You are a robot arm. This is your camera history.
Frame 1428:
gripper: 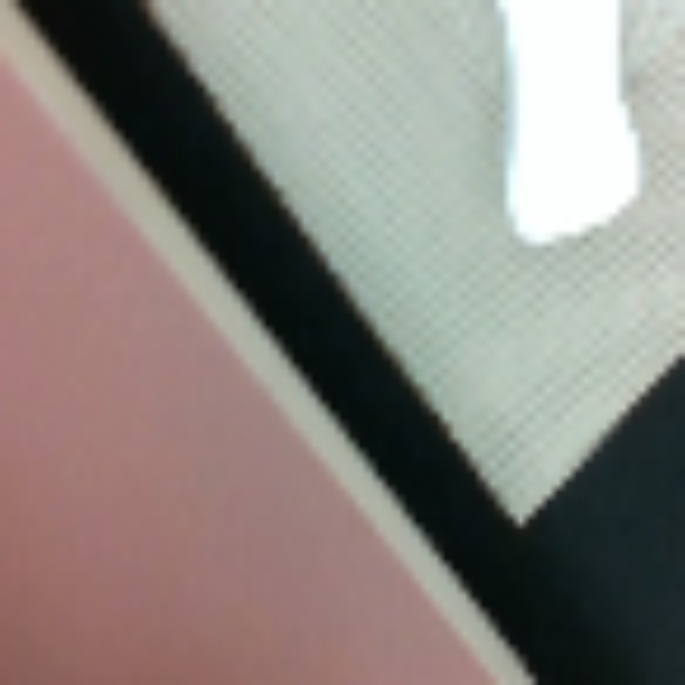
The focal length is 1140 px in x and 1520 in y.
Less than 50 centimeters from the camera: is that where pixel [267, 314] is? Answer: yes
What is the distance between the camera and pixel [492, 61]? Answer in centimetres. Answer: Roughly 21.5 centimeters.
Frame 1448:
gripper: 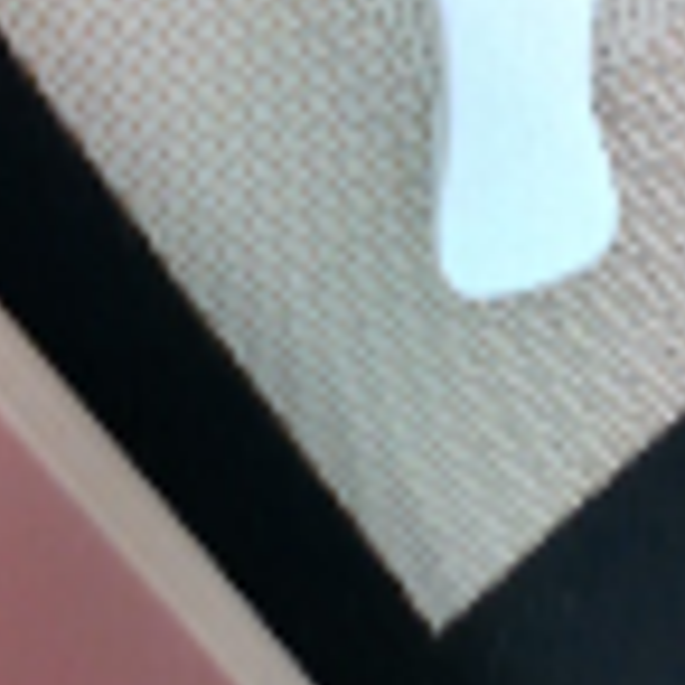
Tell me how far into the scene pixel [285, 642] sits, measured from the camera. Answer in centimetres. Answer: Looks like 20.1 centimeters.
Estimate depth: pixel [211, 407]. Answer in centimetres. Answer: It's roughly 18.2 centimeters from the lens.
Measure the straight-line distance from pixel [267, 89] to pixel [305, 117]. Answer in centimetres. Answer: Around 0.6 centimeters, point to point.
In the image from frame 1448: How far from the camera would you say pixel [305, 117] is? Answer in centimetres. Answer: Maybe 16.0 centimeters.
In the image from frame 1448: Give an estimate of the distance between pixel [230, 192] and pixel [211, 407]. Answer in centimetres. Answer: The distance is about 2.9 centimeters.
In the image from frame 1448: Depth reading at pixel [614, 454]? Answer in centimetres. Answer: Close to 18.3 centimeters.
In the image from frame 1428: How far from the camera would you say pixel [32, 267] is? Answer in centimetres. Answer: Somewhere near 18.0 centimeters.
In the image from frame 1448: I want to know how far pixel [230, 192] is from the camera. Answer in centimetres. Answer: Roughly 16.5 centimeters.
